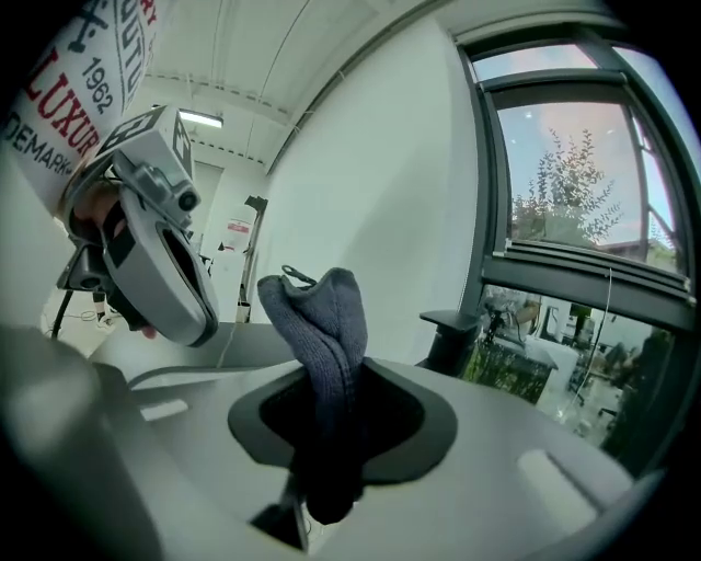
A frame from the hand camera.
Query: Along the viewing direction, how far away is the spot at pixel (268, 141)? Reply in plain English.
Result: Looks like 246 centimetres.
Query: Depth of the spot at pixel (466, 247) from the viewer? Reply in plain English.
Result: The depth is 36 centimetres.
Query: Depth-wise, which is further back, the spot at pixel (398, 307) or the spot at pixel (208, 193)? Reply in plain English.
Result: That's the spot at pixel (208, 193).
Query: What is the distance between the camera and the spot at pixel (241, 147)? Reply in plain English.
Result: I'd estimate 268 centimetres.
